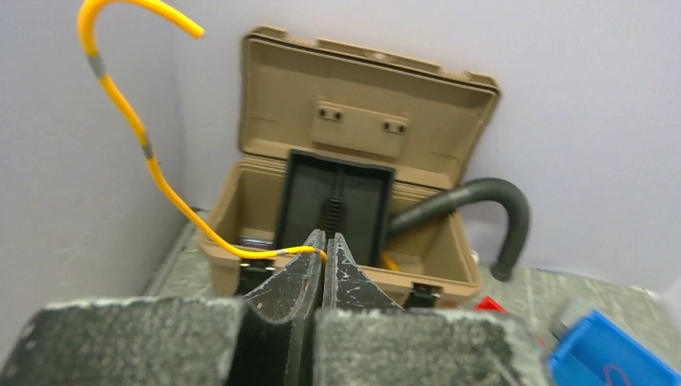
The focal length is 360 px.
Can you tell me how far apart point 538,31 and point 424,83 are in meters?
0.192

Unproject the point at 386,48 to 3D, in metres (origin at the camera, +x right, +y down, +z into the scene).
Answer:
(0.078, -0.241, 0.605)

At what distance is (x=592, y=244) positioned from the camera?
2.733ft

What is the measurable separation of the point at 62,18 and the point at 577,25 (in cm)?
69.0

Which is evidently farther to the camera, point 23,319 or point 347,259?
point 23,319

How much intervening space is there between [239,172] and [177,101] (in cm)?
17.6

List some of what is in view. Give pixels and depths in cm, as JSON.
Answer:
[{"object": "black hose", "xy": [517, 229], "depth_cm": 74.6}]

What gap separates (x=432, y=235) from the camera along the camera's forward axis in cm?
76.2

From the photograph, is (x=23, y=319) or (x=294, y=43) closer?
(x=23, y=319)

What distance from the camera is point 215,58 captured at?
634 mm

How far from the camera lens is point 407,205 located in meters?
0.727

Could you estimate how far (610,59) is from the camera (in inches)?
23.14

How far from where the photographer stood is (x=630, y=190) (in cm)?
73.4

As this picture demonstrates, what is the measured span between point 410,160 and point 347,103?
0.178 meters

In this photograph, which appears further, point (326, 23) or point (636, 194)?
point (636, 194)

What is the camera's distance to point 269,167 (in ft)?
2.293

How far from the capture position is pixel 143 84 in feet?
1.780

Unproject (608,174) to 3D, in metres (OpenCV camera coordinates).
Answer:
(0.541, -0.037, 0.716)
